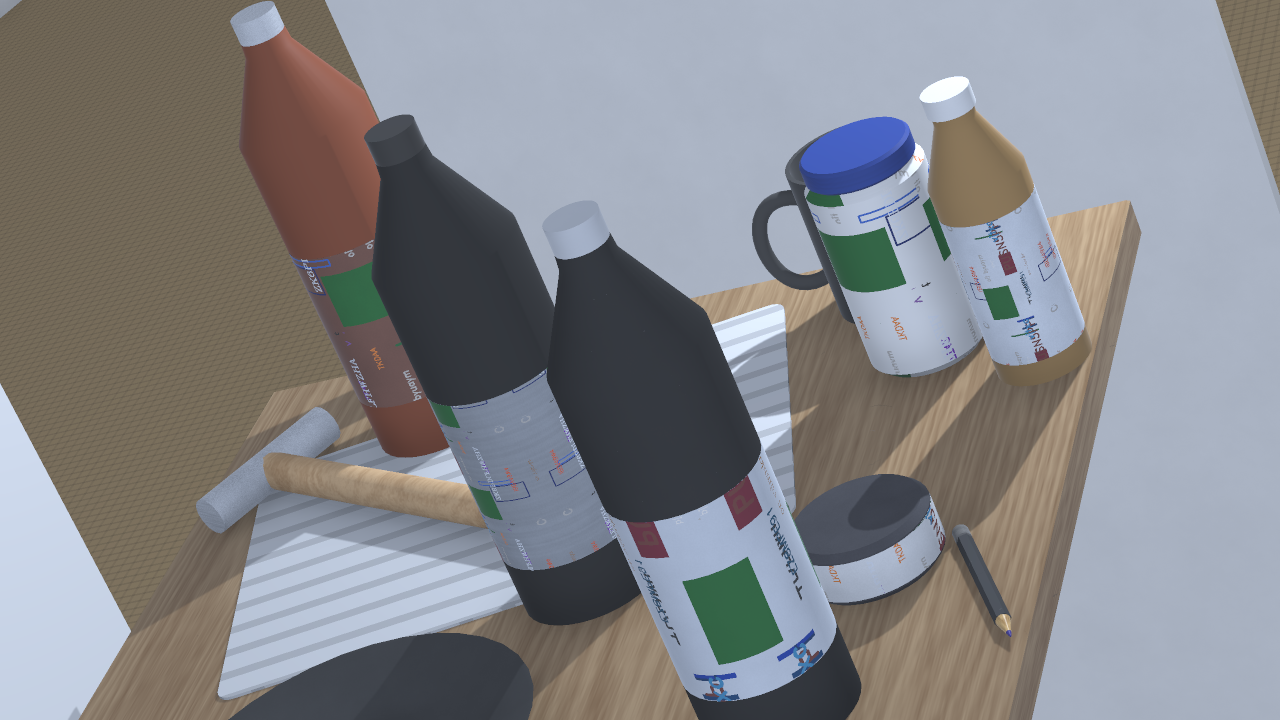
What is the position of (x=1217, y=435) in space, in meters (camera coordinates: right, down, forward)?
(0.450, 0.059, 2.719)

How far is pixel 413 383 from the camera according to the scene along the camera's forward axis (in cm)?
226.4

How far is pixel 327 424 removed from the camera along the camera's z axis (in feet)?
7.685

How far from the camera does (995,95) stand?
8.557 feet

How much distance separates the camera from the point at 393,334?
7.376 ft

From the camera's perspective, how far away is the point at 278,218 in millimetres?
2229

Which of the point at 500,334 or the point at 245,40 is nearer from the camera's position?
the point at 500,334

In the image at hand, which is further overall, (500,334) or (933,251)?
(933,251)

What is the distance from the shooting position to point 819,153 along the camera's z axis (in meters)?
2.103

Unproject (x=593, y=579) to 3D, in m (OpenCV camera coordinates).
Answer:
(-0.027, 0.127, 2.011)

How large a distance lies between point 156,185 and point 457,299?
357.8 centimetres

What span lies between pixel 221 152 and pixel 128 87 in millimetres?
511

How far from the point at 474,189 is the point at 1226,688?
1123 mm

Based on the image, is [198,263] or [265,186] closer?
[265,186]

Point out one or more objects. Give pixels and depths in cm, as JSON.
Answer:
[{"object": "bottle", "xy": [491, 376], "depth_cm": 195.0}, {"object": "jar", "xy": [889, 247], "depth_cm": 208.4}]

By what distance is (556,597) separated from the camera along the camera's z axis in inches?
79.45

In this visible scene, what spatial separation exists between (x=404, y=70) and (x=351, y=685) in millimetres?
797

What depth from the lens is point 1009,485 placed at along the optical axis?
1.980 metres
